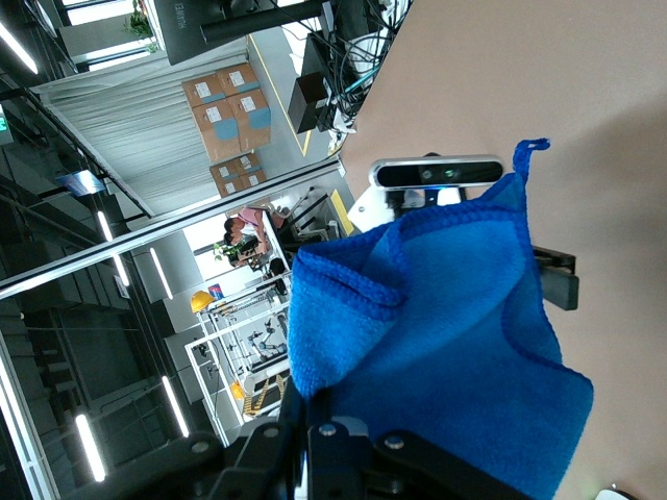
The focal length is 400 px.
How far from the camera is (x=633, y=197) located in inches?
18.55

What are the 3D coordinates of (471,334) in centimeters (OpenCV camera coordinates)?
(5.5, 3.4, 16.2)

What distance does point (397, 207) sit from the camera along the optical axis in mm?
359

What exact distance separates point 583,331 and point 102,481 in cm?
68.8

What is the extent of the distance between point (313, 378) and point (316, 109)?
1124 millimetres

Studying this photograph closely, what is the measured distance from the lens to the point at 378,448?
0.108 metres

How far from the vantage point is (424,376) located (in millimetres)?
156

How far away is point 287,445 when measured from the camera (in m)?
0.112

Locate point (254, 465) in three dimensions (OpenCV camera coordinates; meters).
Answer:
(-0.020, 0.052, 0.098)

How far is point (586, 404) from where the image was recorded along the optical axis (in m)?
0.165

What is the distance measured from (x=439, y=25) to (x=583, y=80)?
0.289m

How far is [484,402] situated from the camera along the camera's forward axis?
0.157 m

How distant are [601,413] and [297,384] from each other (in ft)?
2.241

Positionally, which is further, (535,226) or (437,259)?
(535,226)

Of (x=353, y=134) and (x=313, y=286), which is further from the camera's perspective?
(x=353, y=134)

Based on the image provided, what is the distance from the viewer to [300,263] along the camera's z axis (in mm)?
149

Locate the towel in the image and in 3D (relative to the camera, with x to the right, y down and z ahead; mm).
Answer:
(448,345), at (45, 37, 160)

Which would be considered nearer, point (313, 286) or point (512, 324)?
point (313, 286)
